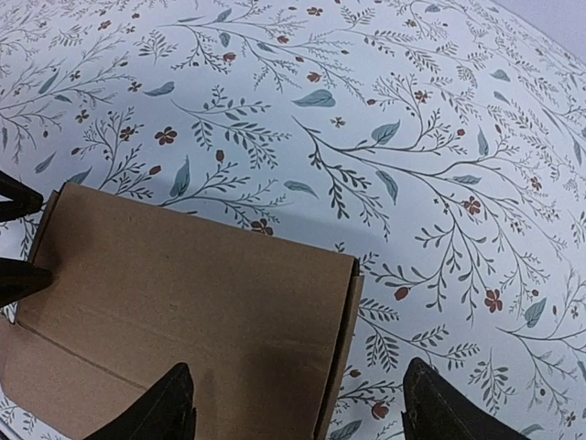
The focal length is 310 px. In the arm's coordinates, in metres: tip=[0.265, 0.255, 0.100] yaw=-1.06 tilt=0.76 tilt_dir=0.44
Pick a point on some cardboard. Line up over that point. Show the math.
Cardboard: at (159, 288)
Spot straight below the gripper: (292, 363)
Gap right in the picture: about -0.063 m
Gap up in the picture: about 0.033 m
Picture right, in the arm's axes = (cos(yaw), sin(yaw)) = (cos(-1.06), sin(-1.06)) = (0.489, -0.872)
Picture up, in the arm's axes = (-sin(yaw), cos(yaw)) = (0.872, 0.489)
Move = gap right * picture right + gap up * picture up = -0.063 * (0.489, -0.872) + 0.033 * (0.872, 0.489) = (-0.002, 0.071) m
Goal = tip + move = (0.265, 0.255) + (-0.002, 0.071) = (0.263, 0.326) m
Distance to move = sqrt((-0.002)^2 + 0.071^2) = 0.071 m
Lined up already (within 0.02 m)? 0.071 >= 0.02, so no
